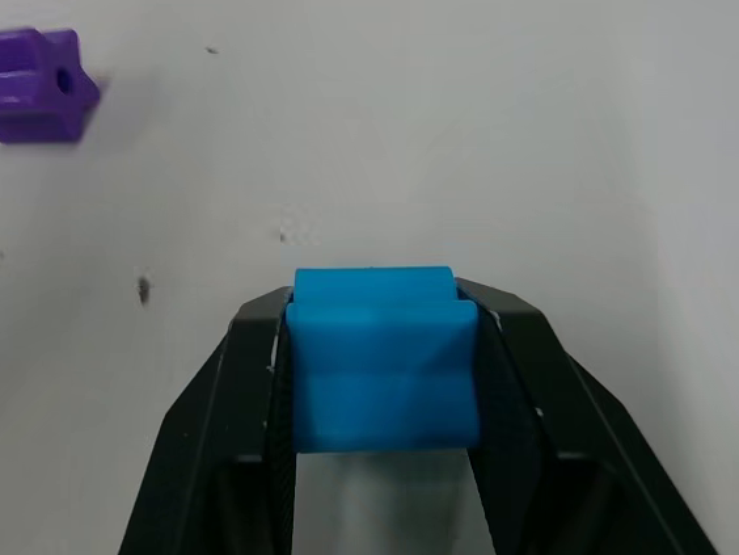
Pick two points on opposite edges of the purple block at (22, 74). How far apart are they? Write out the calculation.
Real span ≈ 3.3 cm
Endpoints: (20, 29), (25, 142)
Apparent span = sqrt((25 - 20)^2 + (142 - 29)^2) = 113 px
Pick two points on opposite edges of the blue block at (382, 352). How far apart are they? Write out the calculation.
Real span ≈ 3.0 cm
Endpoints: (380, 270), (385, 449)
Apparent span = sqrt((385 - 380)^2 + (449 - 270)^2) = 179 px
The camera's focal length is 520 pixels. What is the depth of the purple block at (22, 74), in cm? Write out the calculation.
Depth = focal length * real span / apparent span = 520 * 3.3 / 113 = 15.2 cm
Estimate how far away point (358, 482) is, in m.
0.091
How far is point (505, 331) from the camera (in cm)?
7.1
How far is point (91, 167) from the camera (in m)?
0.151
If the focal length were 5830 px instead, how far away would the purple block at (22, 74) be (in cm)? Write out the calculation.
Depth = focal length * real span / apparent span = 5830 * 3.3 / 113 = 170.3 cm
